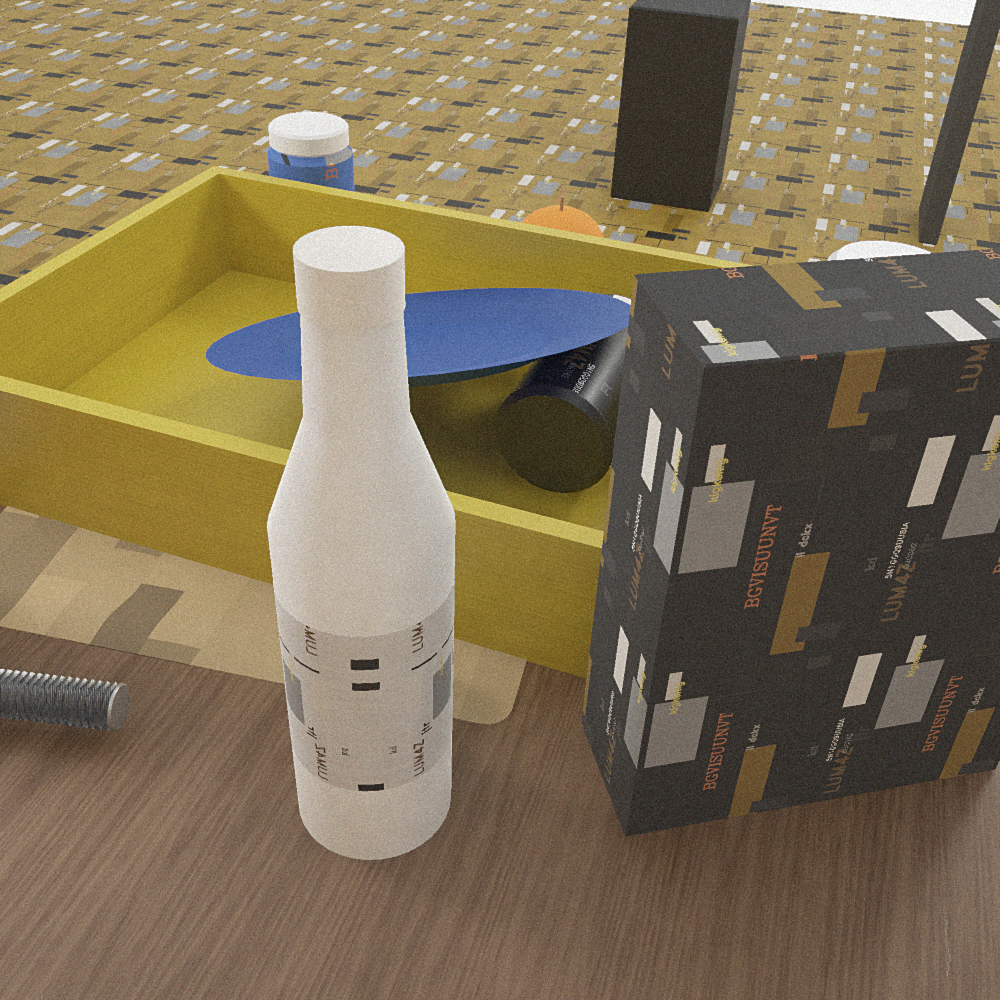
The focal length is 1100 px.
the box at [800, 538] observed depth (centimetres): 34.9
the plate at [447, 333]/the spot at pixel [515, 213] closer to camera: plate at [447, 333]
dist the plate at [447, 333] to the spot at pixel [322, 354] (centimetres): 34.2
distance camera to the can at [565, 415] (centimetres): 56.4
